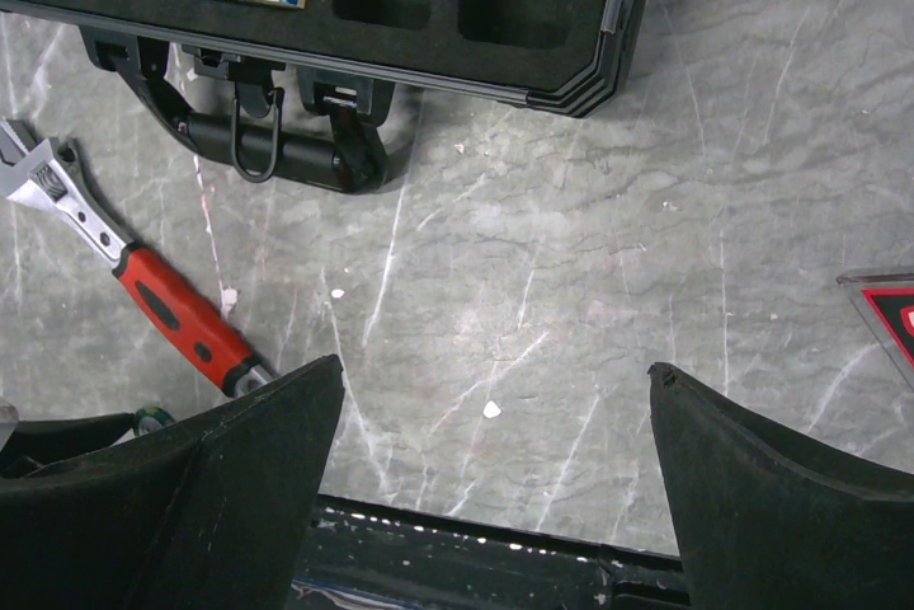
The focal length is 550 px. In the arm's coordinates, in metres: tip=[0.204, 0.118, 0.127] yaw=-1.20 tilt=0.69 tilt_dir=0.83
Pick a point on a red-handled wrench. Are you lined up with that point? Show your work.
Red-handled wrench: pixel (37, 177)
Spot straight below the gripper: (589, 280)
Gap right in the image ≈ -0.342 m
Gap up in the image ≈ 0.045 m
Image right, in the arm's axes = (cos(yaw), sin(yaw)) = (cos(-1.20), sin(-1.20)) = (0.362, -0.932)
Image up, in the arm's axes = (-sin(yaw), cos(yaw)) = (0.932, 0.362)
Move = gap right · image right + gap up · image up = -0.342 · (0.362, -0.932) + 0.045 · (0.932, 0.362) = (-0.082, 0.335) m
New position = tip + move = (0.204, 0.118) + (-0.082, 0.335) = (0.122, 0.453) m
Length of the move = √((-0.082)² + 0.335²) = 0.345 m
Lined up (within 0.02 m)? 0.345 ≥ 0.02, so no
